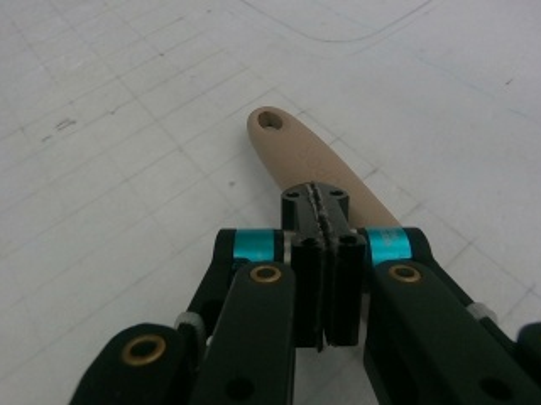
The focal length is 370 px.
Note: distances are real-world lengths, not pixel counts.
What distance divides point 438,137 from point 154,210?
0.107 metres

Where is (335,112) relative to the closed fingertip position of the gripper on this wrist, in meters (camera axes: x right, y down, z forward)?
(0.016, -0.043, 0.035)

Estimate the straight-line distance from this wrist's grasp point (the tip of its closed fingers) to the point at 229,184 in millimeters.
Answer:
35

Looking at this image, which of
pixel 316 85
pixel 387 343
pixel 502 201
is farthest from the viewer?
pixel 316 85

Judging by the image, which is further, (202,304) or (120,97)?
(120,97)

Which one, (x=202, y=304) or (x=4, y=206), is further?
(x=4, y=206)

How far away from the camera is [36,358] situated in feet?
0.351

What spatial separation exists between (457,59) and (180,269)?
0.143 meters

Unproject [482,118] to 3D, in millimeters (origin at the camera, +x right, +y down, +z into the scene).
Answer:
(81, -32, 139)

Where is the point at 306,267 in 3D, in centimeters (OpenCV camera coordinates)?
(0.8, 1.4, 7.7)

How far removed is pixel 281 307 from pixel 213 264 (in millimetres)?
25

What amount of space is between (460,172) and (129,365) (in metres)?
0.119

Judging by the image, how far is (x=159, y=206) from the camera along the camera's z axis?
131 mm

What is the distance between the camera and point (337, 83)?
0.156m

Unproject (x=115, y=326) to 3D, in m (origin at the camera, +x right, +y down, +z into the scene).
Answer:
(-0.046, 0.037, 0.110)

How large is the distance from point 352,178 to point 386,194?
2.7 centimetres

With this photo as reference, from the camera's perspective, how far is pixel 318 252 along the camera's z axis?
7.6cm

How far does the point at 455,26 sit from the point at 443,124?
0.062 meters

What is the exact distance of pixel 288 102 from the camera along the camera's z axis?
0.499 feet

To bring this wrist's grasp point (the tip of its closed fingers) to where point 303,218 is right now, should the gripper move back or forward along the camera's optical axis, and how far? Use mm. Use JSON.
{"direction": "back", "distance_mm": 26}

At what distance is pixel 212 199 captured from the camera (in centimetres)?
13.1

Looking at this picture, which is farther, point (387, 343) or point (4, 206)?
point (4, 206)

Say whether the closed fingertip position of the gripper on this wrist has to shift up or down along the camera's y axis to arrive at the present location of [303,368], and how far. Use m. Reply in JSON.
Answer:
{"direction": "down", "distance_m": 0.033}

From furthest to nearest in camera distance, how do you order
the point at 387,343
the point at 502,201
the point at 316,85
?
the point at 316,85 > the point at 502,201 > the point at 387,343

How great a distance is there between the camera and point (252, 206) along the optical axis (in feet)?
0.419

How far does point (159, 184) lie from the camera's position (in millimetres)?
136

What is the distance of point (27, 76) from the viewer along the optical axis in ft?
0.570
